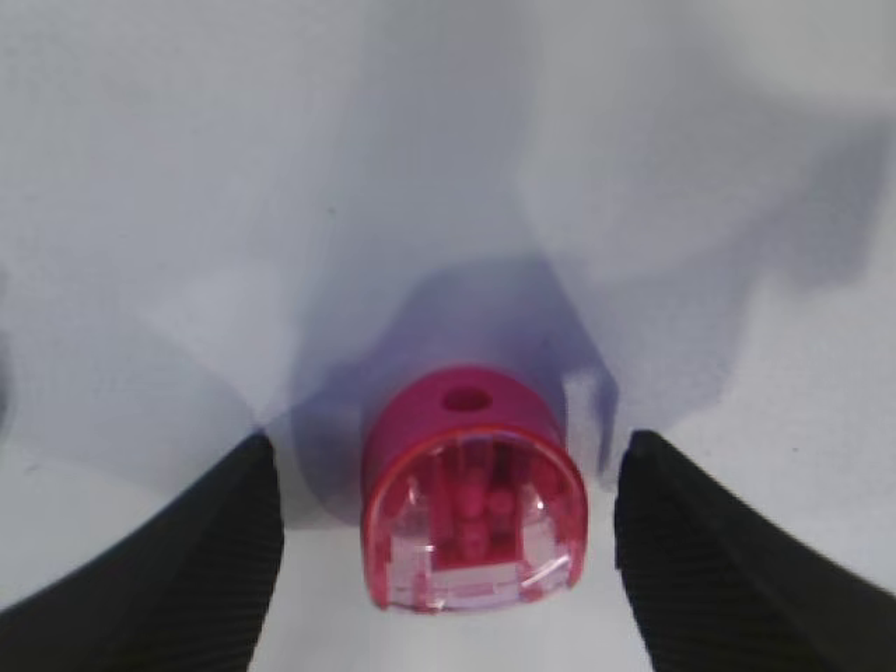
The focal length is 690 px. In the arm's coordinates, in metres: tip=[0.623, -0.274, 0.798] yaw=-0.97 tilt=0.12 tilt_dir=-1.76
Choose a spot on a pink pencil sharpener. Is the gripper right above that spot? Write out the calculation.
Pink pencil sharpener: pixel (478, 503)
Where the gripper would land: (444, 453)
Offset right in the image ≈ 0.003 m
Offset up in the image ≈ 0.001 m
Image right, in the arm's axes = (cos(yaw), sin(yaw)) = (cos(-0.97), sin(-0.97)) = (0.565, -0.825)
Image up, in the arm's axes = (-sin(yaw), cos(yaw)) = (0.825, 0.565)
Move = offset right × image right + offset up × image up = 0.003 × (0.565, -0.825) + 0.001 × (0.825, 0.565) = (0.003, -0.002) m
New position = tip + move = (0.623, -0.274) + (0.003, -0.002) = (0.626, -0.276) m
Length of the move = √(0.003² + (-0.002)²) = 0.004 m
Lined up (within 0.02 m)? 0.004 < 0.02, so yes
